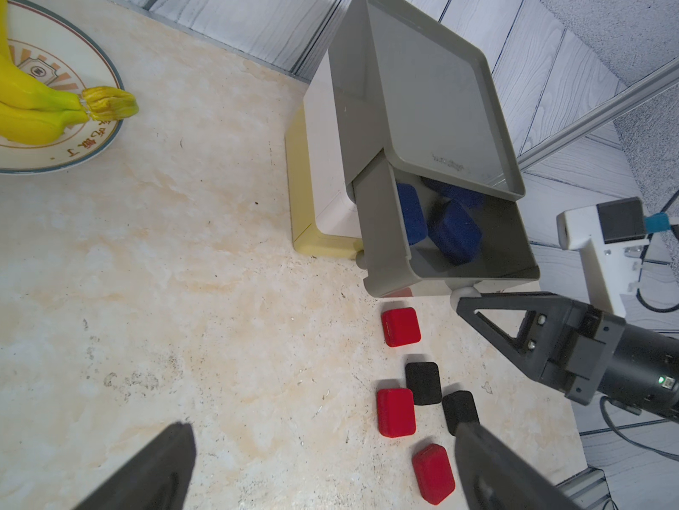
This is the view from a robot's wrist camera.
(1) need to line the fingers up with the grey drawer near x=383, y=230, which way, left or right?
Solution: right
